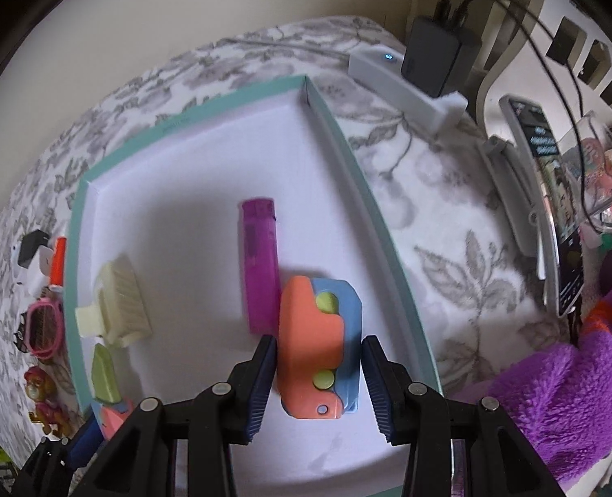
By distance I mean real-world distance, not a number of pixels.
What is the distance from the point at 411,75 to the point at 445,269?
157mm

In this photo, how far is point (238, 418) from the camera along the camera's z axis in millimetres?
65

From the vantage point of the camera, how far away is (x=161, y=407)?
6.2 cm

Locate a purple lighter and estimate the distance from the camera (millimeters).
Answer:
(260, 266), 138 millimeters

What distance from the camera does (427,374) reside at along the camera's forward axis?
0.101 m

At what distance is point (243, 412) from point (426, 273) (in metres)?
0.125

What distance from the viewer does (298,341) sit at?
0.353ft

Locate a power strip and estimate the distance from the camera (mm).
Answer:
(406, 84), 165 mm

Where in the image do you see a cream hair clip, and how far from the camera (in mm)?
(116,302), 116 mm

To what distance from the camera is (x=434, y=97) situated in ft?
0.508

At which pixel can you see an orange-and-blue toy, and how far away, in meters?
[318,347], 0.107 meters

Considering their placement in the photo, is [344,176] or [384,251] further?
[344,176]

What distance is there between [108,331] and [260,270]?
0.108 m

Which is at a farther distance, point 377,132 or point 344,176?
point 377,132

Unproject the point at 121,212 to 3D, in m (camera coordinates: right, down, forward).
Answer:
(-0.161, -0.036, 0.175)

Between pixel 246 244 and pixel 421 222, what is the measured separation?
0.363ft

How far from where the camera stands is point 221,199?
0.166m

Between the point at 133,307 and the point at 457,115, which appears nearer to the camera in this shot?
the point at 133,307

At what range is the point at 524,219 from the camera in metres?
0.138

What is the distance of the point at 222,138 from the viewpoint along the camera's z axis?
187mm

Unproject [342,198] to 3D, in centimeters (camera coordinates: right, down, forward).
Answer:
(2.3, -3.2, 15.8)
